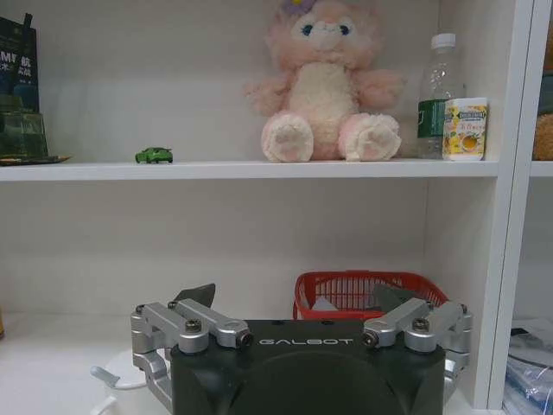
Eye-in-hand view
Out of the spot at pixel 386,258 and the spot at pixel 511,201, which one is the farther away? the spot at pixel 386,258
If you stretched a string from the spot at pixel 511,201 straight to the spot at pixel 386,258, how long would it be, in m? approximately 0.299 m
How much distance separates the camera from the spot at pixel 313,191, in m? approximately 0.679 m
Say how far the spot at pixel 438,234 is from the spot at pixel 70,120. Use m. approximately 0.758 m
